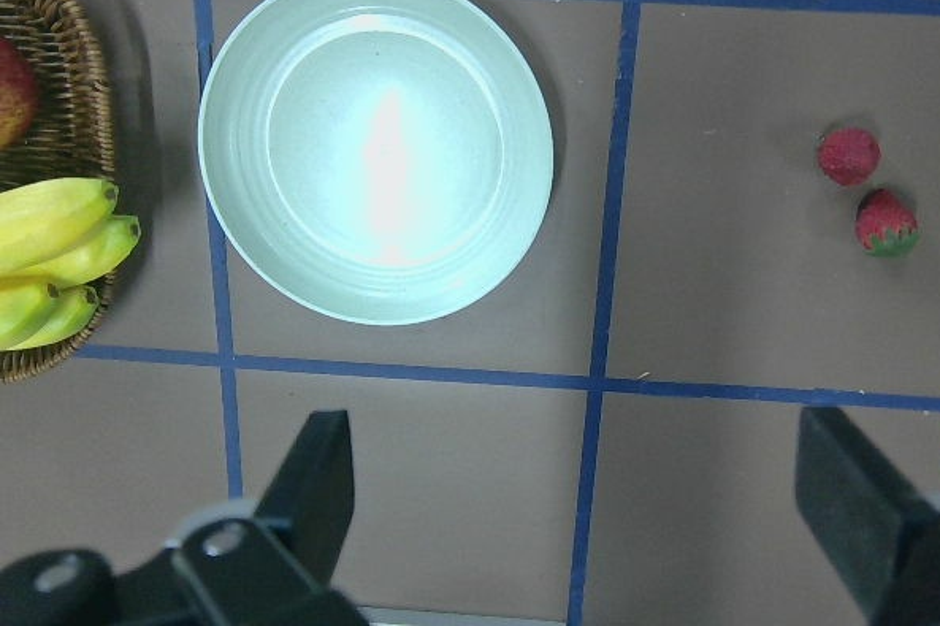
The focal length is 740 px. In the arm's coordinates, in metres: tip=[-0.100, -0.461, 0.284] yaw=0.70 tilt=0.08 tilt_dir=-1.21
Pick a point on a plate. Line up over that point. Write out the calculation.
Plate: pixel (374, 141)
Where the gripper would land: (562, 174)
Error right in the picture ~ -0.109 m
Error up in the picture ~ 0.021 m
Picture right, in the arm's axes = (cos(yaw), sin(yaw)) = (cos(0.70), sin(0.70)) = (0.765, 0.644)
Picture up, in the arm's axes = (-sin(yaw), cos(yaw)) = (-0.644, 0.765)
Move = error right * picture right + error up * picture up = -0.109 * (0.765, 0.644) + 0.021 * (-0.644, 0.765) = (-0.097, -0.054) m
Goal = tip + move = (-0.100, -0.461) + (-0.097, -0.054) = (-0.197, -0.515) m
Length of the move = sqrt((-0.097)**2 + (-0.054)**2) = 0.111 m
Lined up to begin with (within 0.02 m)? 0.111 >= 0.02, so no
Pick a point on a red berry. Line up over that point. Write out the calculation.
Red berry: pixel (850, 151)
Where the gripper would land: (562, 174)
Error right in the picture ~ 0.155 m
Error up in the picture ~ 0.016 m
Picture right, in the arm's axes = (cos(yaw), sin(yaw)) = (cos(0.70), sin(0.70)) = (0.765, 0.644)
Picture up, in the arm's axes = (-sin(yaw), cos(yaw)) = (-0.644, 0.765)
Move = error right * picture right + error up * picture up = 0.155 * (0.765, 0.644) + 0.016 * (-0.644, 0.765) = (0.108, 0.112) m
Goal = tip + move = (-0.100, -0.461) + (0.108, 0.112) = (0.008, -0.349) m
Length of the move = sqrt(0.108**2 + 0.112**2) = 0.156 m
Lined up to begin with (within 0.02 m)? 0.156 >= 0.02, so no
